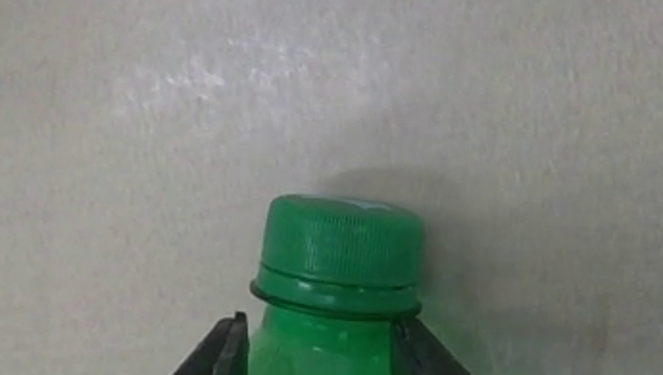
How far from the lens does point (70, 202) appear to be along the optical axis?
196 millimetres

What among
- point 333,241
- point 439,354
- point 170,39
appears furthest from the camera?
point 170,39

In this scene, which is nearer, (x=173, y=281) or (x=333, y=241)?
(x=333, y=241)

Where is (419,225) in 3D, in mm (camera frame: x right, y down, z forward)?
(17, 7, 160)

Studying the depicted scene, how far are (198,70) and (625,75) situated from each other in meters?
0.086

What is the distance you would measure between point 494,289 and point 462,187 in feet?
0.071

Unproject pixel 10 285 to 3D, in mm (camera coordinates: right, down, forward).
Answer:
(-79, 24, 208)

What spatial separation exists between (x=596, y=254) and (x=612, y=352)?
2.0 cm

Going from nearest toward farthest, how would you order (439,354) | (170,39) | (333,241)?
(439,354) < (333,241) < (170,39)

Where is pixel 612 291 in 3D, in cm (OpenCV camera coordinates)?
(5.4, 2.0, 16.0)

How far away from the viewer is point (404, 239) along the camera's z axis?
0.150 m

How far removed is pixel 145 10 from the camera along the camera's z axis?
0.179 m

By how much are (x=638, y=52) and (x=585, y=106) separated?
13 millimetres

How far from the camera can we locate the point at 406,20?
16.1cm

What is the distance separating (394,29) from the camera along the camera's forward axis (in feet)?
0.531

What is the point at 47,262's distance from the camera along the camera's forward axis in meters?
0.203

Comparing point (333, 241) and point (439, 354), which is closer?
point (439, 354)

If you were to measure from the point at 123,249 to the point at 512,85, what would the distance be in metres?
0.096

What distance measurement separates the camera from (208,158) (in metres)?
0.182

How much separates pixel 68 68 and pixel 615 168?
0.393 feet

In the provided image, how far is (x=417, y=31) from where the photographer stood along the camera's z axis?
161mm

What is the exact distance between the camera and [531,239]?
163 mm
